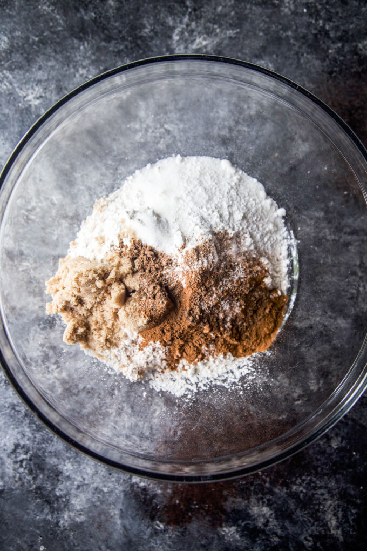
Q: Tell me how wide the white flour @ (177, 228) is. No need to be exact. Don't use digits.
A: One hundred fifty-three millimetres
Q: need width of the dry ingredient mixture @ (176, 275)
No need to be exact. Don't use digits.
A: One hundred forty-seven millimetres
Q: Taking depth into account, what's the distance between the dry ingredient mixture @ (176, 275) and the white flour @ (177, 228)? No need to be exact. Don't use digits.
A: Twenty-nine millimetres
